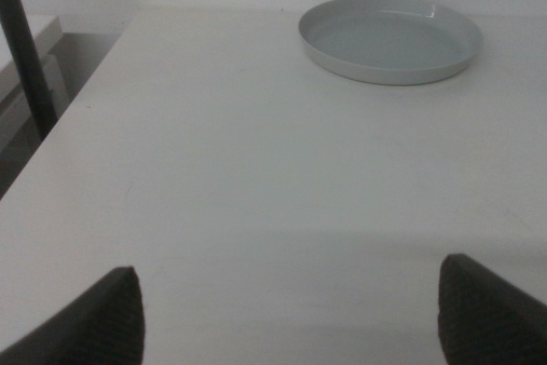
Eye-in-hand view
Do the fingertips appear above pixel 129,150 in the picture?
no
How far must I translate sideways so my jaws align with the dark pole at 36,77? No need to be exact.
left: 0.19 meters
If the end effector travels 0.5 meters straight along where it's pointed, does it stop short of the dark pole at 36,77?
no
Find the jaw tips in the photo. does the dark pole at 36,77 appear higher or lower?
higher
